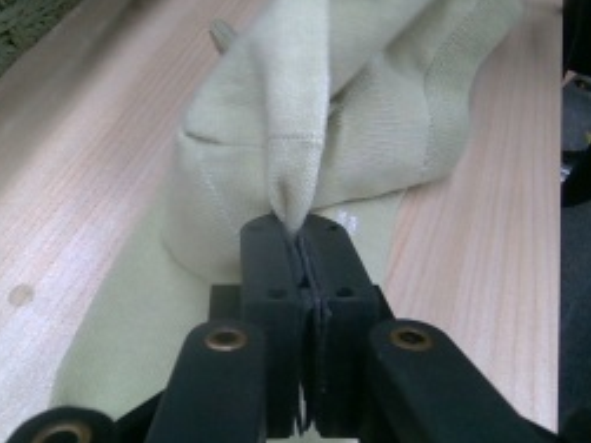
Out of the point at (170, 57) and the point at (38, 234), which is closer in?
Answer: The point at (38, 234)
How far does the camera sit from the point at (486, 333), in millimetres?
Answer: 166mm
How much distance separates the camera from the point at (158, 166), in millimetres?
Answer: 161mm
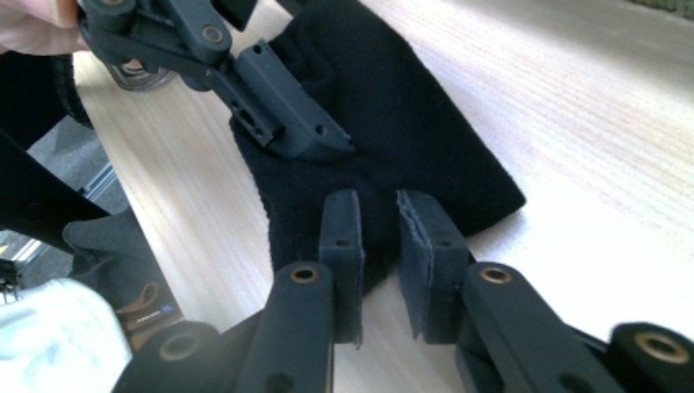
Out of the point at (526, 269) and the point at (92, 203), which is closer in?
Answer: The point at (526, 269)
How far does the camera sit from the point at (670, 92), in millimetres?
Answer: 110mm
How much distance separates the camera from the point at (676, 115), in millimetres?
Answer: 107mm
